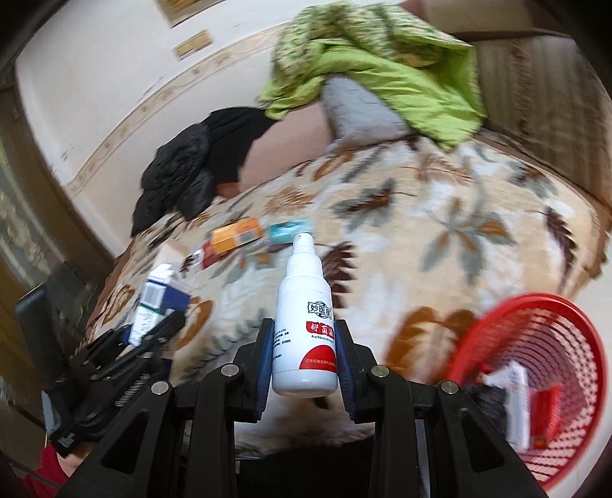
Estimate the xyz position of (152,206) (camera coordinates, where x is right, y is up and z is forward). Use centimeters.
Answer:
(-59.1, 23.1, 77.3)

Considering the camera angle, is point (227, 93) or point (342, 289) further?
point (227, 93)

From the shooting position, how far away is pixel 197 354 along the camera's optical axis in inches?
11.66

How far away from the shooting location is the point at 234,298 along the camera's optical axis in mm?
357

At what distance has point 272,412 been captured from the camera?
223mm

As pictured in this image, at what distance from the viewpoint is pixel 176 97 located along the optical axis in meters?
0.755

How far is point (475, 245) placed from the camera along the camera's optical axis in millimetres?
239

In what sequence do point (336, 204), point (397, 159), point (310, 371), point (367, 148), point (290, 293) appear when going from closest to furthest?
1. point (310, 371)
2. point (290, 293)
3. point (336, 204)
4. point (397, 159)
5. point (367, 148)

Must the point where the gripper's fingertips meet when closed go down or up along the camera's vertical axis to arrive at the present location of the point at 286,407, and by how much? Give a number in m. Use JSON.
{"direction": "down", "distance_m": 0.117}

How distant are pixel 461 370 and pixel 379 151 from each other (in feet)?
1.873

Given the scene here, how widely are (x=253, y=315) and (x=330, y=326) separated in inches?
8.64

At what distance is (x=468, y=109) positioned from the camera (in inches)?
16.44

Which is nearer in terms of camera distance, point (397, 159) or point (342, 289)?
point (342, 289)

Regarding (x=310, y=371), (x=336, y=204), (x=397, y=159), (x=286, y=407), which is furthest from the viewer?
(x=397, y=159)

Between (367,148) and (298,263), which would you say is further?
(367,148)

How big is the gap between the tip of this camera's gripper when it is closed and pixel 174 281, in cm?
13.7

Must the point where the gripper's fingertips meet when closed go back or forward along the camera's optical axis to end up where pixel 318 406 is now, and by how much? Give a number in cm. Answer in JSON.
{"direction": "forward", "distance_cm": 8.4}

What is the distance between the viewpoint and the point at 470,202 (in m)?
0.293

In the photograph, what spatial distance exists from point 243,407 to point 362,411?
0.129 ft

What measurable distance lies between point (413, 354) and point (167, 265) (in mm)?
261

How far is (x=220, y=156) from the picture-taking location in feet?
2.445

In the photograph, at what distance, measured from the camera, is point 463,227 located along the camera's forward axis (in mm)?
266

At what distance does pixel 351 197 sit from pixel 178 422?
0.442 metres

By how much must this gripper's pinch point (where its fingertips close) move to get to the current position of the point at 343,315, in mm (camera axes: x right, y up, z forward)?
(46, -21, 131)

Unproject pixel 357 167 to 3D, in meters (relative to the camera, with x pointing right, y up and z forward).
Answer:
(0.140, 0.246, 0.546)

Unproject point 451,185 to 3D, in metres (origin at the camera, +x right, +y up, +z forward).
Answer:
(0.263, 0.139, 0.335)

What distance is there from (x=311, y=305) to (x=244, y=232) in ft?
1.203
